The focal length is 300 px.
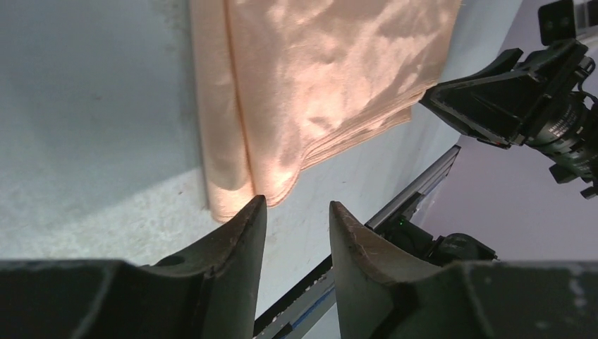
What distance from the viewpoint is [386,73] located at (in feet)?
0.790

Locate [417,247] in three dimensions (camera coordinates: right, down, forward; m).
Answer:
(0.181, 0.118, 0.466)

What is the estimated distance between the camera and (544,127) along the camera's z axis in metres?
0.277

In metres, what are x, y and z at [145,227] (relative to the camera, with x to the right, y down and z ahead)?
(-0.072, 0.026, 0.141)

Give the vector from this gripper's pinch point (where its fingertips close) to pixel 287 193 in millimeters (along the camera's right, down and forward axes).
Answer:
(-7, -3, 59)

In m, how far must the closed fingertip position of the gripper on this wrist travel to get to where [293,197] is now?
0.082

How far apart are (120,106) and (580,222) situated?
79.1 cm

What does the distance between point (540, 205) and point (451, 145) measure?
235 mm

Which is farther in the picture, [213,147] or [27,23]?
[213,147]

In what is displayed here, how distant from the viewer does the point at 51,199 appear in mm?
105

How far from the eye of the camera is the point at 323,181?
257mm

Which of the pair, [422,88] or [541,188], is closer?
[422,88]

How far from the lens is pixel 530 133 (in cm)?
27.1

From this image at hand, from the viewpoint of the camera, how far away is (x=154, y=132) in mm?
122

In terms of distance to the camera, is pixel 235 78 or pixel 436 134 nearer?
pixel 235 78

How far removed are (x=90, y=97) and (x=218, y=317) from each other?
0.274ft

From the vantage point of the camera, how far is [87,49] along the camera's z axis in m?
0.092

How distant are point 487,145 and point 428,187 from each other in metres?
0.174

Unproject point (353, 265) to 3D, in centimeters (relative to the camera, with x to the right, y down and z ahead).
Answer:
(1.4, 2.6, 8.2)

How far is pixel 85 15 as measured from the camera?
0.290ft

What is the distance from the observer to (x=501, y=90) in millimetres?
268

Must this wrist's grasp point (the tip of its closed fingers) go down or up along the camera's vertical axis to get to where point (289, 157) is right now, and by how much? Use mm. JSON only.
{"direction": "up", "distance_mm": 26}

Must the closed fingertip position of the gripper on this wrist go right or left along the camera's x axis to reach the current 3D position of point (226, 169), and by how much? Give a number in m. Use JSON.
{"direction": "left", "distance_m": 0.037}

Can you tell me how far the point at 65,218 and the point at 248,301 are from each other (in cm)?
7.6

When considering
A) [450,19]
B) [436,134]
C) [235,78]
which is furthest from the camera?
[436,134]

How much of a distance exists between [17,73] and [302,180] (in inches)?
6.71

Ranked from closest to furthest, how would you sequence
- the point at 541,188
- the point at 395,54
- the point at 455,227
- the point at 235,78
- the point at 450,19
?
the point at 235,78
the point at 395,54
the point at 450,19
the point at 541,188
the point at 455,227
